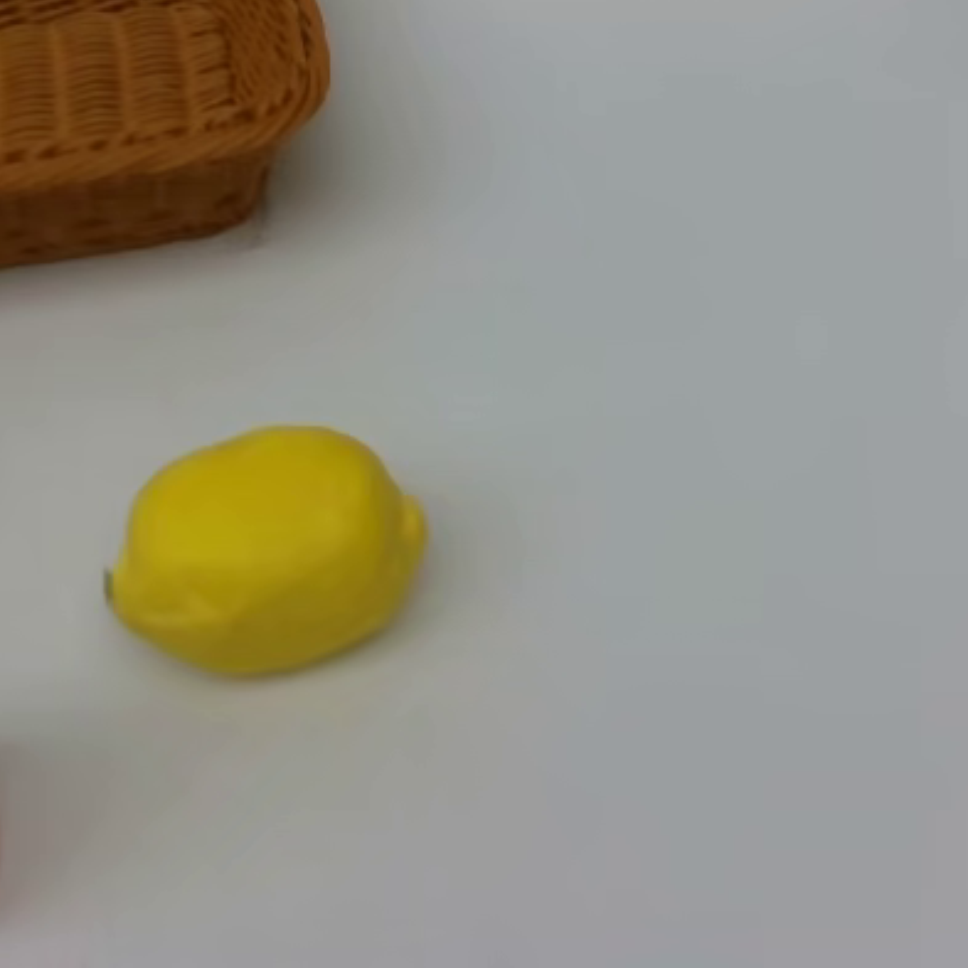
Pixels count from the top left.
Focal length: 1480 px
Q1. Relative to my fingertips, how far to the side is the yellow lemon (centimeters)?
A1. Something like 5 centimetres left.

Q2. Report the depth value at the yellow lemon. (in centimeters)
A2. It's roughly 39 centimetres from the lens.

